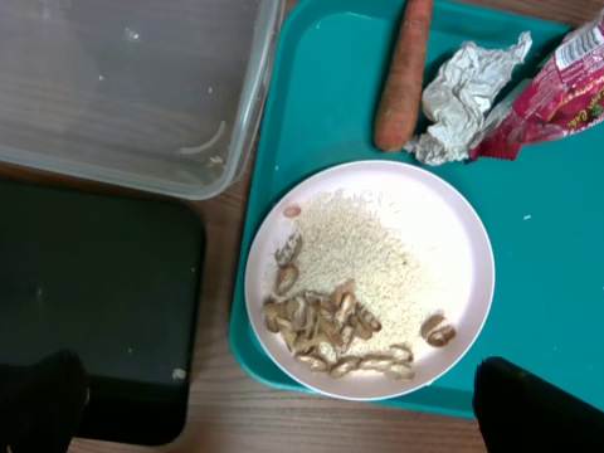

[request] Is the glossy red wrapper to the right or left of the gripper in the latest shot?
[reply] Right
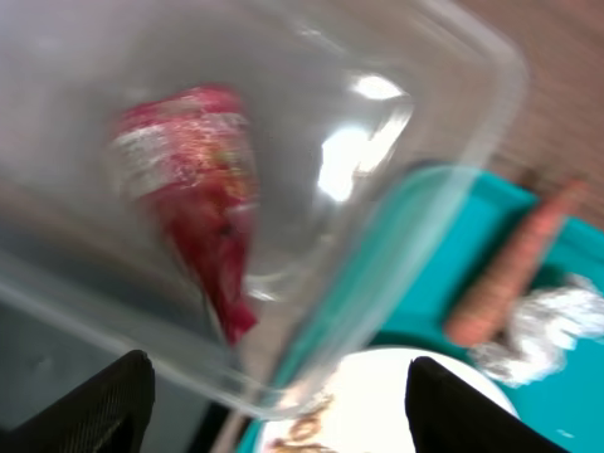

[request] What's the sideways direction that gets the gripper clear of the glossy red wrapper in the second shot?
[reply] Right
